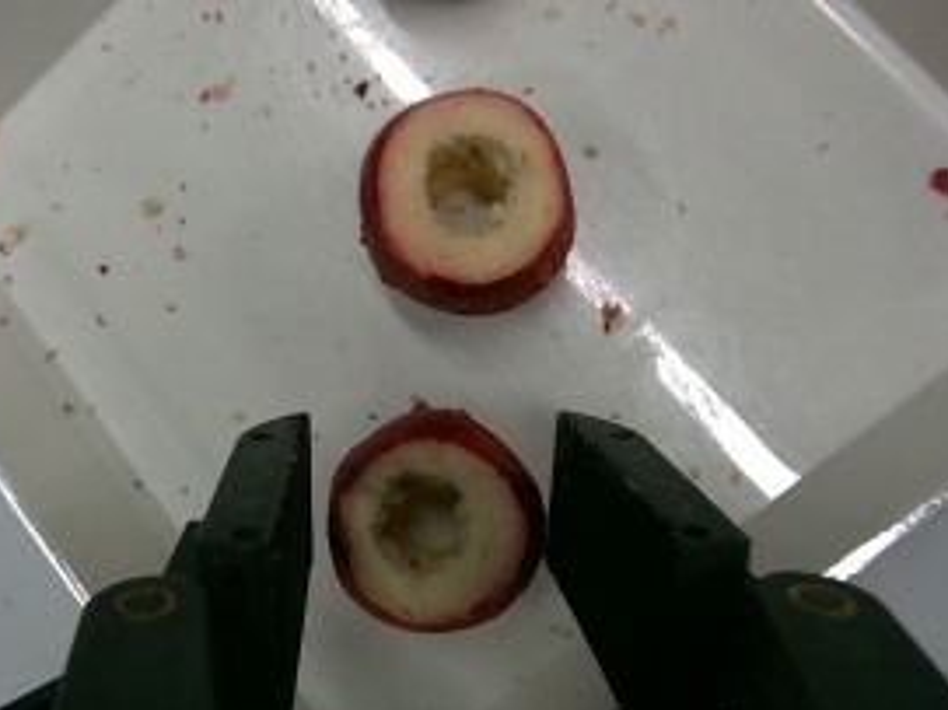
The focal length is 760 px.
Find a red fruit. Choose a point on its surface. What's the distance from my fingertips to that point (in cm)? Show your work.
Where the fingertips would meet: at (426, 463), depth ~ 11.2 cm
Red fruit: at (463, 190), depth ~ 10.4 cm
Ahead = object depth - fingertip depth = 10.4 - 11.2 = -0.8 cm
Right of the fingertips ~ 0.4 cm
Down from the fingertips ~ -3.8 cm
Straight-line distance = sqrt(ahead**2 + right**2 + down**2) = sqrt((-0.8)**2 + 0.4**2 + (-3.8)**2) = 3.9 cm
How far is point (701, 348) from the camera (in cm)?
11.1
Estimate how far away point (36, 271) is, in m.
0.14
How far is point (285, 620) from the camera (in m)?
0.08
